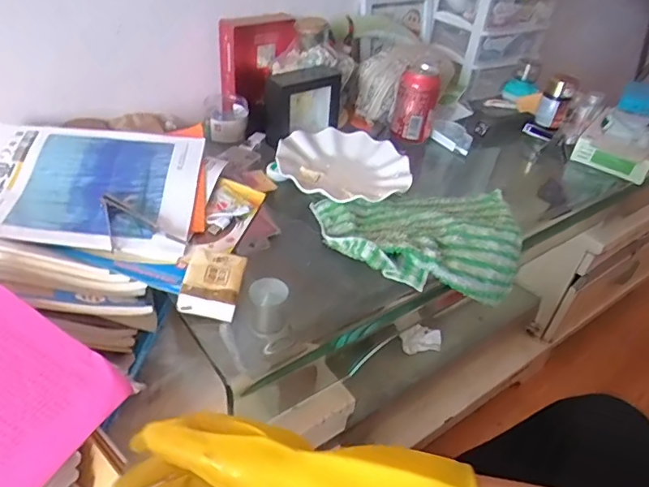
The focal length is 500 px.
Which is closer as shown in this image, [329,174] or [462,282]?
[462,282]

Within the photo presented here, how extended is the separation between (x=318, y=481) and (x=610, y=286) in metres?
0.933

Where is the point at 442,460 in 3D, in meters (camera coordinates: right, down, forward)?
(0.085, 0.157, 0.362)

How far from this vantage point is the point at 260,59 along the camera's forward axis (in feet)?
2.606

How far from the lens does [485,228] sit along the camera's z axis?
60.8 centimetres

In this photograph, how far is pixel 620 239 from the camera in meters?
0.887

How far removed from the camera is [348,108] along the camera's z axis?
89.0 cm

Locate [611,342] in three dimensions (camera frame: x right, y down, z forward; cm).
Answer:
(65.2, 22.6, 113.9)

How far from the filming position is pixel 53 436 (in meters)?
0.382

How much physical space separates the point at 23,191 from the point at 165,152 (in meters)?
0.161

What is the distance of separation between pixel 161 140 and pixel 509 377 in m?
0.791

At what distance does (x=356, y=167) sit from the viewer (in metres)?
0.734

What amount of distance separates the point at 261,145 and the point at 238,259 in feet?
0.936

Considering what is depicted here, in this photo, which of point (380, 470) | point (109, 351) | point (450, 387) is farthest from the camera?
point (450, 387)

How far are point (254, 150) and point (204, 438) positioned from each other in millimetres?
467

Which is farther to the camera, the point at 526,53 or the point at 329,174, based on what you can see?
the point at 526,53

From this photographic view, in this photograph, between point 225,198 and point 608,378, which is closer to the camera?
point 225,198

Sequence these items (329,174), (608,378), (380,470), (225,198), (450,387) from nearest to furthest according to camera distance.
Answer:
(380,470) < (225,198) < (329,174) < (450,387) < (608,378)

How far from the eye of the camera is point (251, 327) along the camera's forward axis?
0.546 meters

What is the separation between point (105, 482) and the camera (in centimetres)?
45.1

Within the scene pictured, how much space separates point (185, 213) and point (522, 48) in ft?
2.387

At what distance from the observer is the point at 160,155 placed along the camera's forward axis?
61.6 cm

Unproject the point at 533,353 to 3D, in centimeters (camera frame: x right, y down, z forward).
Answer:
(42.2, 22.2, 101.2)
